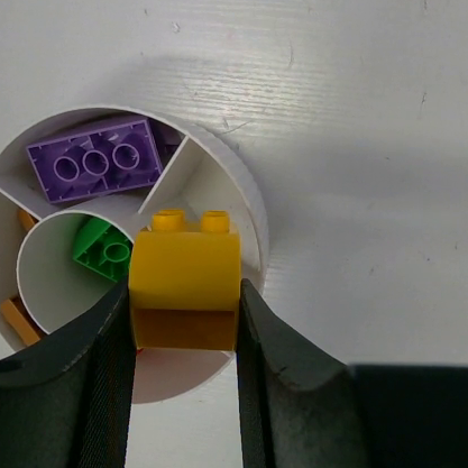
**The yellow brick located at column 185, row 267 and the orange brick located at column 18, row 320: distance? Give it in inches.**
~5.4 inches.

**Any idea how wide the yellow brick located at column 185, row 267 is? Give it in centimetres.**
~3.3 centimetres.

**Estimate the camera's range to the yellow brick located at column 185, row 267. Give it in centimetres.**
~13.2 centimetres.

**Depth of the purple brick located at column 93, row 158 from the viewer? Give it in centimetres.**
~21.6 centimetres.

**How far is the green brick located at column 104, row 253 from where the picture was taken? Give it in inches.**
~8.8 inches.

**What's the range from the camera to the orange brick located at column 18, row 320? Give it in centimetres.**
~22.7 centimetres.

